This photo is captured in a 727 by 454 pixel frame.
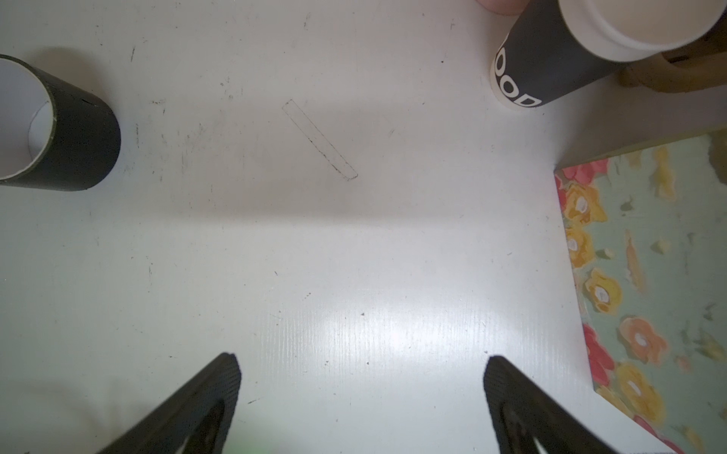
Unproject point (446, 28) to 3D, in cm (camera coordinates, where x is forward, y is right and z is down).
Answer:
(23.7, 7.8, -17.4)

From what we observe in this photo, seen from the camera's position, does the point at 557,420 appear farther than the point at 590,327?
No

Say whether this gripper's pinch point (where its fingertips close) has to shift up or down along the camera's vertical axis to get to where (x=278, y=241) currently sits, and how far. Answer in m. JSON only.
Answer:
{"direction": "up", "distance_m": 0.039}

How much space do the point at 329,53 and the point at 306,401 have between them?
0.31 meters

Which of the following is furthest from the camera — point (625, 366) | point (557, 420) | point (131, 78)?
point (131, 78)

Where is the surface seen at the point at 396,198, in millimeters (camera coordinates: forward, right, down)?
(240, 32, -25)

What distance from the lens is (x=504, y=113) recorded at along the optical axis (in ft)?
0.79

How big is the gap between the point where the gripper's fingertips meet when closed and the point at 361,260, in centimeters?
14.8

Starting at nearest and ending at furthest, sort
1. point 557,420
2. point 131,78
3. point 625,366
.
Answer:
point 557,420, point 625,366, point 131,78

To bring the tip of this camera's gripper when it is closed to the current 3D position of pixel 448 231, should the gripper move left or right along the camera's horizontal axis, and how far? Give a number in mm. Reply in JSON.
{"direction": "right", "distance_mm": 82}

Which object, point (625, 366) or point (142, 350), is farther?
point (142, 350)

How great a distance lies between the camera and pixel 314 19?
0.23m

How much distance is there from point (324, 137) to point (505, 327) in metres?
0.24

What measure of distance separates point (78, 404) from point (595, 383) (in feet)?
1.60

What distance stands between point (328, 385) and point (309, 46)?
29.8 cm

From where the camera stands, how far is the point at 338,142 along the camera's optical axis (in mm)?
237

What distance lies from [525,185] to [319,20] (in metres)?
0.24

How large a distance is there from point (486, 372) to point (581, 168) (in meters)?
0.21

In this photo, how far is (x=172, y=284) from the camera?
235 mm

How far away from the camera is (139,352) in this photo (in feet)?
0.77

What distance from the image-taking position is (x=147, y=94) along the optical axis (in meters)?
0.23

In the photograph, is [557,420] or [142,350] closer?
[557,420]

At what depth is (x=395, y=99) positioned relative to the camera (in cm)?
23.8

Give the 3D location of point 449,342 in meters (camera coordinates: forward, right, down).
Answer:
(0.245, 0.084, 0.105)

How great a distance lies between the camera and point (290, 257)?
238 millimetres

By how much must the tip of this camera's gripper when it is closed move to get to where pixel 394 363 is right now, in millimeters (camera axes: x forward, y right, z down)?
(150, 31, 72)

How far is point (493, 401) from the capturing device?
0.09 meters
